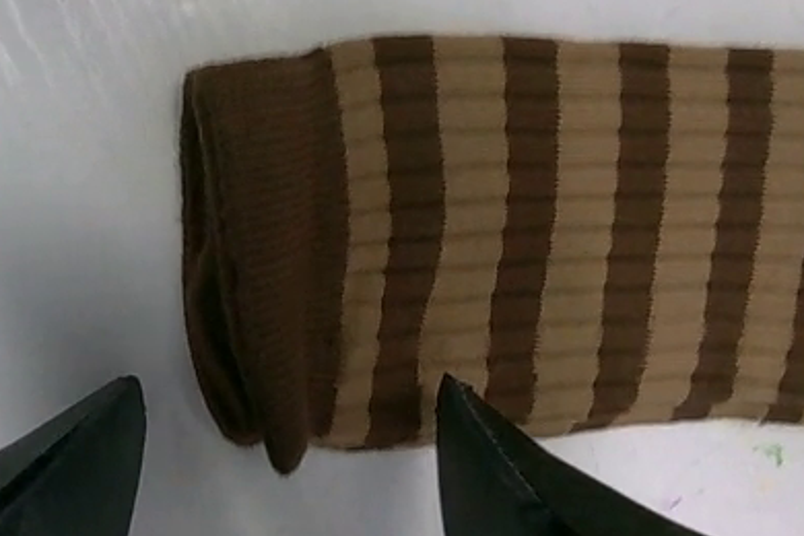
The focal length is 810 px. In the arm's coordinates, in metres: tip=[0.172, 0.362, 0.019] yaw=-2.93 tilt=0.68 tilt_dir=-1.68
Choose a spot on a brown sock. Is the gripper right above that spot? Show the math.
Brown sock: at (613, 233)
Going straight down, the gripper lands at: (286, 401)
Error right in the picture ~ 0.070 m
Error up in the picture ~ 0.028 m
Picture right, in the arm's axes = (cos(yaw), sin(yaw)) = (cos(-2.93), sin(-2.93)) = (-0.978, -0.210)
Picture up, in the arm's axes = (-sin(yaw), cos(yaw)) = (0.210, -0.978)
Move = error right * picture right + error up * picture up = 0.070 * (-0.978, -0.210) + 0.028 * (0.210, -0.978) = (-0.063, -0.042) m
Target = tip + move = (0.172, 0.362) + (-0.063, -0.042) = (0.109, 0.320) m
Distance to move = sqrt((-0.063)**2 + (-0.042)**2) = 0.076 m
Lined up (within 0.02 m)? 0.076 >= 0.02, so no
